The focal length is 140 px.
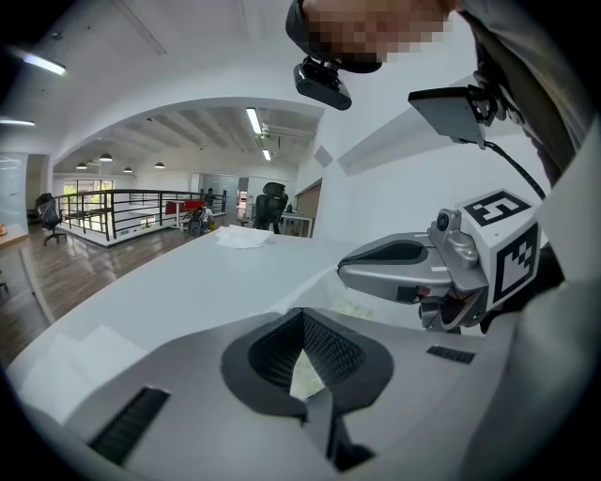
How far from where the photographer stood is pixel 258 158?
14.717 ft

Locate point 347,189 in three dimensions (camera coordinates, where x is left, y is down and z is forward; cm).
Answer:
(-51.0, -54.5, 143.5)

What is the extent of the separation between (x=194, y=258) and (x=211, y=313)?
0.253 meters

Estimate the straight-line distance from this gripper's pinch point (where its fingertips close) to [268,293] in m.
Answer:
0.203

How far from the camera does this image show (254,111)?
7.372 ft

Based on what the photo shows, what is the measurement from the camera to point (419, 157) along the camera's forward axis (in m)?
0.563

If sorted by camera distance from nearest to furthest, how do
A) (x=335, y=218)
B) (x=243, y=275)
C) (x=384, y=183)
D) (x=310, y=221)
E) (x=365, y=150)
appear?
(x=243, y=275)
(x=384, y=183)
(x=365, y=150)
(x=335, y=218)
(x=310, y=221)

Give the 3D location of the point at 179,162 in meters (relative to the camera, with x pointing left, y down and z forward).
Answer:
(4.521, -2.893, 3.986)

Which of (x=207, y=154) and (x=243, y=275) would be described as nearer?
(x=243, y=275)

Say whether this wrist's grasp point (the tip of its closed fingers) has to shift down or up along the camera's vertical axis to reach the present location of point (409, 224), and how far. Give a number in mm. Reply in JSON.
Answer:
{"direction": "up", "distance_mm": 138}

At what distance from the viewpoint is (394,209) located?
76.3cm

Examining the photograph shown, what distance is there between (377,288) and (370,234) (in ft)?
3.224

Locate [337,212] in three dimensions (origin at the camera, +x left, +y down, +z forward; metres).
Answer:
(-0.408, -0.298, 1.514)

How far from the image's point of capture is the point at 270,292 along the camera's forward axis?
0.293m

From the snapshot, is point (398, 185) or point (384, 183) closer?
point (398, 185)

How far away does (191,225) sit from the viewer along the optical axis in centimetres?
278.5

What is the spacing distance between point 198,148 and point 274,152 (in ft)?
9.462

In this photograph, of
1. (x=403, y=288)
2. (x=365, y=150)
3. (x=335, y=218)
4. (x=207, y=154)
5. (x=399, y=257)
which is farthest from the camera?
(x=207, y=154)

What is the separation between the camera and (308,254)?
585mm

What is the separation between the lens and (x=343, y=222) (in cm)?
151.0

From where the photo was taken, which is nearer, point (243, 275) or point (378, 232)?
point (243, 275)

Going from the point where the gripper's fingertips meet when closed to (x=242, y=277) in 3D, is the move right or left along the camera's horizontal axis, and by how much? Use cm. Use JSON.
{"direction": "left", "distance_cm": 15.1}

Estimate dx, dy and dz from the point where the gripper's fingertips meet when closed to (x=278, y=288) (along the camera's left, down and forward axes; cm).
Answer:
(5.8, 5.8, 20.1)

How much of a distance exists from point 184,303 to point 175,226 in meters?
4.151

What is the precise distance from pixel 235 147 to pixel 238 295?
18.659 feet

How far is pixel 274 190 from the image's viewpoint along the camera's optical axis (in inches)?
71.18

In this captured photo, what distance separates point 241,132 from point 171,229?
12.442ft
